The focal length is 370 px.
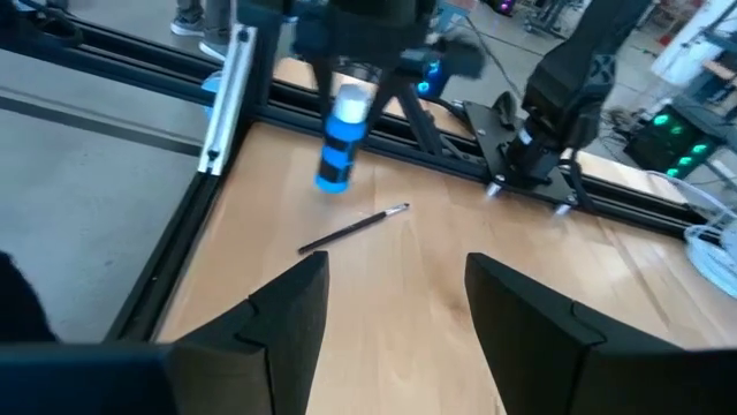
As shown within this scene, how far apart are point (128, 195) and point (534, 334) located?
148.7 cm

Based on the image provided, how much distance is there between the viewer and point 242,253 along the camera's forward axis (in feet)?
0.97

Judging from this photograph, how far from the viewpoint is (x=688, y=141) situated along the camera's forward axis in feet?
9.19

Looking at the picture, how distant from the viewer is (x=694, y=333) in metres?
0.40

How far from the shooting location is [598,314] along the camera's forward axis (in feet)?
0.23

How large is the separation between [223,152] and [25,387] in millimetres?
334

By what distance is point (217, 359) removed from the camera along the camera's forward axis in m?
0.04

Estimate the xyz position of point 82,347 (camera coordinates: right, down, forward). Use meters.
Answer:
(-0.028, 0.014, 0.036)

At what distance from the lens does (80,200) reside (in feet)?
3.99

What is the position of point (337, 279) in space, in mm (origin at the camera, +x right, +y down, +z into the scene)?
(-23, 61, 305)

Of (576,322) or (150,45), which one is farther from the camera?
(150,45)

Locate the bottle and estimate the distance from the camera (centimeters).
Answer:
(340,145), 31.9 centimeters

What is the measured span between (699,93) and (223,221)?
4.03m

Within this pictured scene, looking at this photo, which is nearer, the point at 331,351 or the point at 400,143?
the point at 331,351

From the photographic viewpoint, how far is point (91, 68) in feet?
1.29

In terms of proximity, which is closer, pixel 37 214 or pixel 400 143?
pixel 400 143

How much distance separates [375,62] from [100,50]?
353 mm

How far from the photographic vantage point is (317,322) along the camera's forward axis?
90mm
